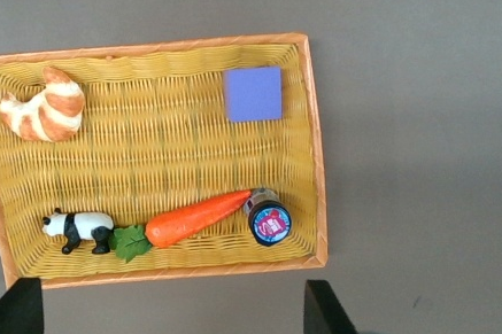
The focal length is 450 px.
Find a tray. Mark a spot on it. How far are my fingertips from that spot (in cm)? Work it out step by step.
Where the fingertips would meet: pixel (173, 306), depth ~ 16.4 cm
Tray: pixel (149, 161), depth ~ 58.3 cm
Ahead = object depth - fingertip depth = 58.3 - 16.4 = 41.9 cm
Right of the fingertips ~ -5.7 cm
Down from the fingertips ~ -3.2 cm
Distance = sqrt(ahead**2 + right**2 + down**2) = sqrt(41.9**2 + (-5.7)**2 + (-3.2)**2) = 42.4 cm
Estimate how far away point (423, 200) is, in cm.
60.3
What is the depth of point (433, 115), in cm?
59.1
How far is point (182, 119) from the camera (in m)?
0.58
